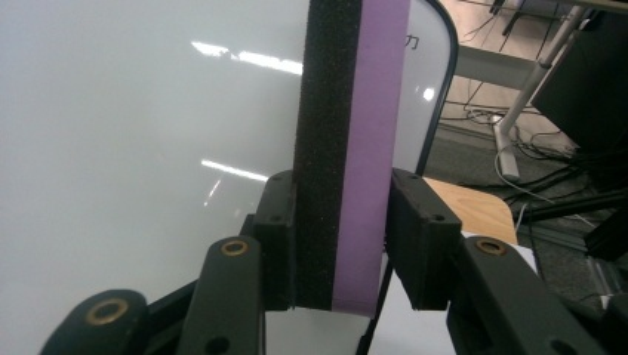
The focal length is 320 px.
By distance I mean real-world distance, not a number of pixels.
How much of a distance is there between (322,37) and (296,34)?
2.21 inches

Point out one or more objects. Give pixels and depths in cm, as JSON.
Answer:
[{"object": "eraser", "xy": [356, 111], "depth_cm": 8.9}, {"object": "board", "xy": [148, 111], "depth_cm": 15.2}]

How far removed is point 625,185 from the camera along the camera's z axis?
1.313m

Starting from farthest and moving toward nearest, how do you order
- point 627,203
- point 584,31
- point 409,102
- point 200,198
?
1. point 584,31
2. point 627,203
3. point 200,198
4. point 409,102

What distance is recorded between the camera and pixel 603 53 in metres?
1.276

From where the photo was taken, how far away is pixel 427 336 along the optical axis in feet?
0.920

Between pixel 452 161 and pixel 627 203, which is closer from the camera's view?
pixel 627 203

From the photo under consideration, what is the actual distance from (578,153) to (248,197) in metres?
1.829

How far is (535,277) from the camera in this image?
0.200 ft

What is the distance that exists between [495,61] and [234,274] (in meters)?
1.705

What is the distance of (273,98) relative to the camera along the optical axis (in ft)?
0.470

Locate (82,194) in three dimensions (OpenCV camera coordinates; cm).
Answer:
(-11.7, 0.9, 16.1)

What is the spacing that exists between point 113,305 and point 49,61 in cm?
16.1

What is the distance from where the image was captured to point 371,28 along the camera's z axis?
0.286ft

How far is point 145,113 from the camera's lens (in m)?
0.152

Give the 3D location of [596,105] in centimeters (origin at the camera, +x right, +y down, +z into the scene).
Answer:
(116.6, -29.5, 131.9)

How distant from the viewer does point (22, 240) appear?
0.555 ft

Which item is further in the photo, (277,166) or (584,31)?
(584,31)
